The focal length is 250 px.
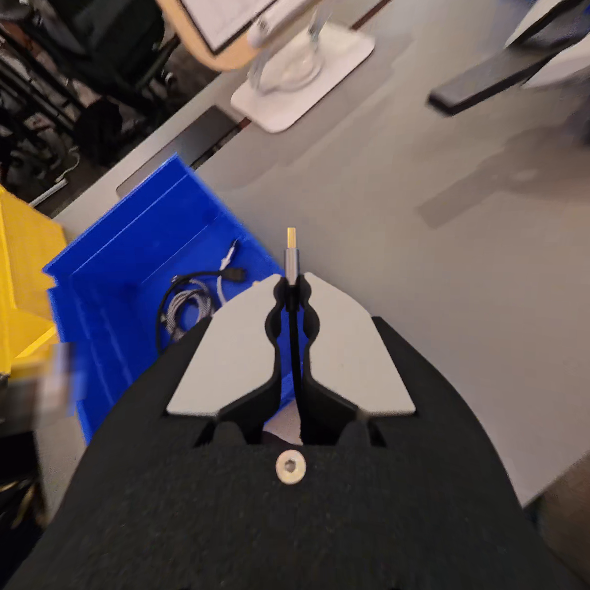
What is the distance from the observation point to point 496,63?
0.697 ft

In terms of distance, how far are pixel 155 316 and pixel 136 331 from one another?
3.0 cm

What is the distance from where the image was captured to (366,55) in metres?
0.402

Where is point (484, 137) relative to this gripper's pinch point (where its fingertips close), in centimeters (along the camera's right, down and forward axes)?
(23.5, -18.4, 16.2)

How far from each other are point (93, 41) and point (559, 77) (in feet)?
5.492

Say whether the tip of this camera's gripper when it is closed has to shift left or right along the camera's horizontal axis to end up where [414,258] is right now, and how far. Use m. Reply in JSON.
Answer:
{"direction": "right", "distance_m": 0.138}

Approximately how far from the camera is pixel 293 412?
267 millimetres

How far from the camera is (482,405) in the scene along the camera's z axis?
225 mm

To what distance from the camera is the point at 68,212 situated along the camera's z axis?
0.503 m

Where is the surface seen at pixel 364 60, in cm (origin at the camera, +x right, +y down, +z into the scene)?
(11.4, -38.3, 40.5)

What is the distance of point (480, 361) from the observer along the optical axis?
0.773 ft

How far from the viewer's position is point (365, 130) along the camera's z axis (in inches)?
14.17

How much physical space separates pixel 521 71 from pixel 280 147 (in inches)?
11.43

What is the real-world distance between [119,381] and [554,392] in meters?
0.415

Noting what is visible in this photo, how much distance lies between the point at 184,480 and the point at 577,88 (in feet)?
1.684

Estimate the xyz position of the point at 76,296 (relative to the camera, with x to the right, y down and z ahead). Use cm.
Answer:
(-26.6, 0.2, 30.2)

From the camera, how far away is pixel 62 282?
301mm

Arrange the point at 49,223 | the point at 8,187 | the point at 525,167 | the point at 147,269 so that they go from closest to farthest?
the point at 525,167
the point at 147,269
the point at 49,223
the point at 8,187

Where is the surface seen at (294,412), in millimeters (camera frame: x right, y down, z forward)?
(0, 127, 267)

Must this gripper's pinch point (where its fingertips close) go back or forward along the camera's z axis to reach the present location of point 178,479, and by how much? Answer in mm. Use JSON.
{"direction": "back", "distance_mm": 96}

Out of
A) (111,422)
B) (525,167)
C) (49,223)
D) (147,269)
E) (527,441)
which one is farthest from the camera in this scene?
(49,223)

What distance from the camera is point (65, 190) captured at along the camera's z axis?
1.856 metres

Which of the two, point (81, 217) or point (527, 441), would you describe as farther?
point (81, 217)

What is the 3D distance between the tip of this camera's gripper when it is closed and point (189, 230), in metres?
0.290

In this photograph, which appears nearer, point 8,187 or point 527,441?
point 527,441

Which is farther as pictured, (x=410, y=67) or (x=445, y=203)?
(x=410, y=67)

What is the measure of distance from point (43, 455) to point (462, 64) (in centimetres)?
79.3
